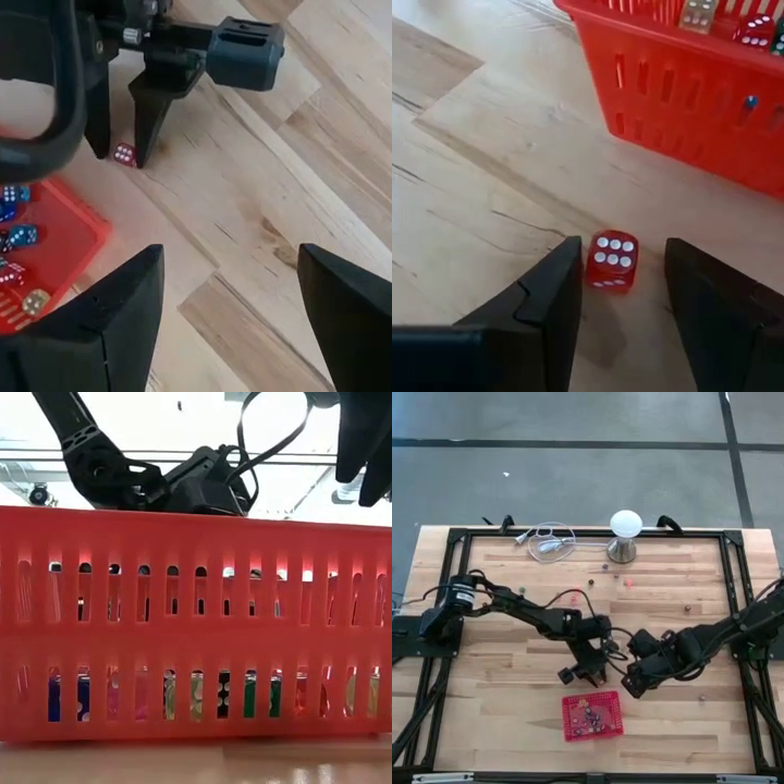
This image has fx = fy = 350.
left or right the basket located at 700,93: Right
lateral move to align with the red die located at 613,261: Left 4 millimetres
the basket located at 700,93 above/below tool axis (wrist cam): Up 50 millimetres
